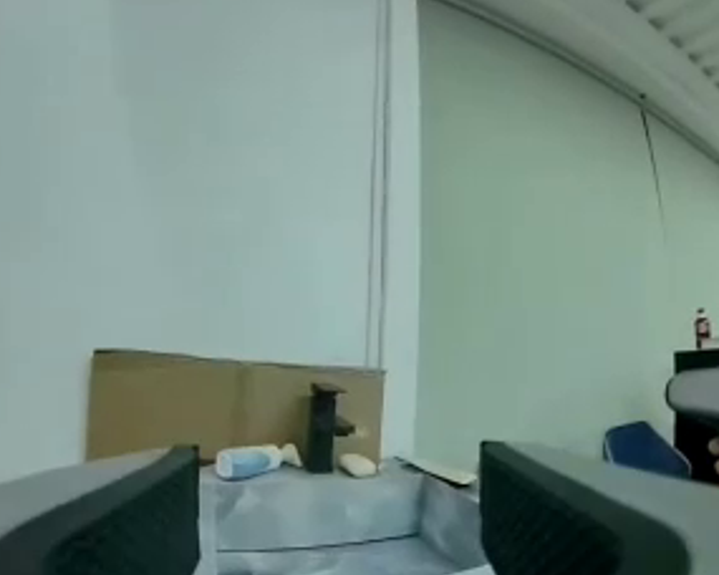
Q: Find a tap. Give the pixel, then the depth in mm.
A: (321, 432), 707mm
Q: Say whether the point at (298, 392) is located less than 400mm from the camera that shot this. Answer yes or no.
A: No.
